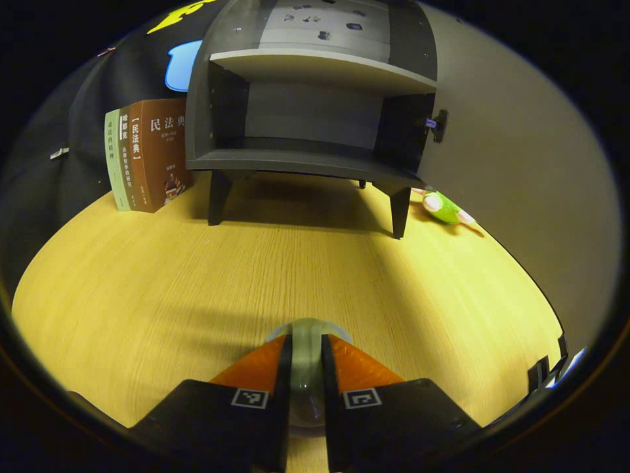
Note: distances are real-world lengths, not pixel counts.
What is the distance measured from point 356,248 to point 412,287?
11.0cm

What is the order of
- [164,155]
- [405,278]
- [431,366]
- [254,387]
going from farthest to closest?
[164,155] → [405,278] → [431,366] → [254,387]

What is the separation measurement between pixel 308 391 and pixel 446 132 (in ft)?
1.098

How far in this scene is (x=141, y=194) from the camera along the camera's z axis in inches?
12.18

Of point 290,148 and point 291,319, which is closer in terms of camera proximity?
point 291,319

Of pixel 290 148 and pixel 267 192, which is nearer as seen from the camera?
pixel 290 148

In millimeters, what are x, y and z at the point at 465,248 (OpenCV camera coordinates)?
(332, 28, 375)

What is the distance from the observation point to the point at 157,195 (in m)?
0.333

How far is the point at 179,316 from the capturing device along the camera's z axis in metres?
0.177

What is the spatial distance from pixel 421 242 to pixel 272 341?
34.6 centimetres

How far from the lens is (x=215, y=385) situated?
61 mm

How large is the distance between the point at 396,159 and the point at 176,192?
48.4 cm

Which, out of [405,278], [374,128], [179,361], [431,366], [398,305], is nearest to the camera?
[179,361]

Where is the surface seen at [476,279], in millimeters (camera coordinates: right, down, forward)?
(297, 86, 293)

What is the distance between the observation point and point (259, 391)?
0.064 metres

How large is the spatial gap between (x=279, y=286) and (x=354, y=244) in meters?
0.149

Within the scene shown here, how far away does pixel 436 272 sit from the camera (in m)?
0.298

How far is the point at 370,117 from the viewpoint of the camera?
450 mm

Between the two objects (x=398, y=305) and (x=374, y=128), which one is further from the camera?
(x=374, y=128)

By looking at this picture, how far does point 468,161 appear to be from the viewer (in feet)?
0.594

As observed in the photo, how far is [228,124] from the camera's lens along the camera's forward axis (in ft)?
1.106

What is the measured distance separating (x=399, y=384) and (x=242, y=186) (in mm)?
504

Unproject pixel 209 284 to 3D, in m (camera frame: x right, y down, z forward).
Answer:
(-0.127, 0.066, 0.224)
